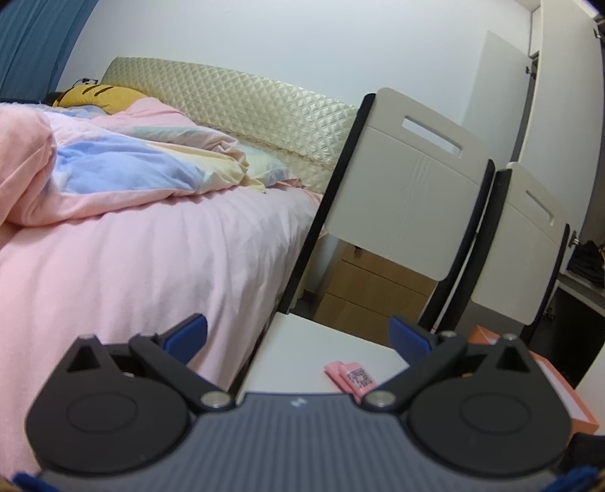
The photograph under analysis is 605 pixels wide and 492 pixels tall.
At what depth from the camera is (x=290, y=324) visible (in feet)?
1.790

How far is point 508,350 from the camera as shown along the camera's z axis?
0.257 feet

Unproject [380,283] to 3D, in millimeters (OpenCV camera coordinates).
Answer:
(322, 126, 1082)

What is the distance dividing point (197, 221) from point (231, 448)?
1.072 ft

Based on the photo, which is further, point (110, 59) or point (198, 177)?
point (110, 59)

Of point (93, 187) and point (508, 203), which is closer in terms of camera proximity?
point (93, 187)

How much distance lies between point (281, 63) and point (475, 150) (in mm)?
1234

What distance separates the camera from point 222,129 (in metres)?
1.316

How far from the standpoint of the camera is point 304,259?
57.2cm

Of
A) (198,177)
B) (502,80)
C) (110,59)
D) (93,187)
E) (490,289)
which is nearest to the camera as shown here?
(93,187)

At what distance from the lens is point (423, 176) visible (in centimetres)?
53.9

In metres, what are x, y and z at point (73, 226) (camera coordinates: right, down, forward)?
(-0.196, -0.022, 0.183)

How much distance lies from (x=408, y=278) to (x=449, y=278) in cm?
50.8

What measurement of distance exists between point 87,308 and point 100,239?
0.255 ft

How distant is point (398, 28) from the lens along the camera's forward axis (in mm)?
1152

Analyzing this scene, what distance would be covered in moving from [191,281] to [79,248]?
10.8 cm

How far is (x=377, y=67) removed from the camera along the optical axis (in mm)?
1232

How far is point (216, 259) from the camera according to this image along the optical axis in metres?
0.311

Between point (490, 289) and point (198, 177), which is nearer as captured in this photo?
point (198, 177)

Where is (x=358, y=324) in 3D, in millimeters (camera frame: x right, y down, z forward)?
(246, 307, 1140)

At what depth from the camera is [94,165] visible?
25.1 centimetres

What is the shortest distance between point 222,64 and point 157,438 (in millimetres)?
1778

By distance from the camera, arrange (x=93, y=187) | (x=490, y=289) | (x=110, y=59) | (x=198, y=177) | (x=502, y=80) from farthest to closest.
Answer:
1. (x=110, y=59)
2. (x=502, y=80)
3. (x=490, y=289)
4. (x=198, y=177)
5. (x=93, y=187)
